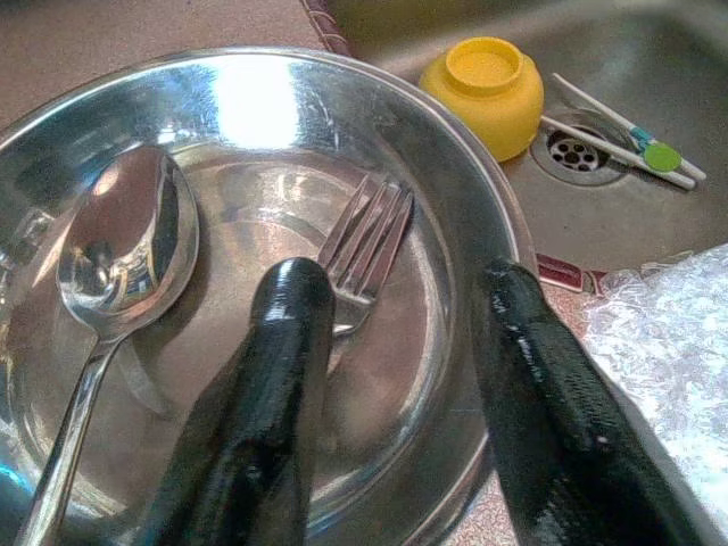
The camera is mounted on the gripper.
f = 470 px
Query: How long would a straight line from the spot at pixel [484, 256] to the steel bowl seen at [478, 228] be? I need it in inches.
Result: About 0.4 inches
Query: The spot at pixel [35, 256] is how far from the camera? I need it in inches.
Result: About 6.0 inches
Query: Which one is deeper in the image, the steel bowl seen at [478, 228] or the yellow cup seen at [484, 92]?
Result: The yellow cup
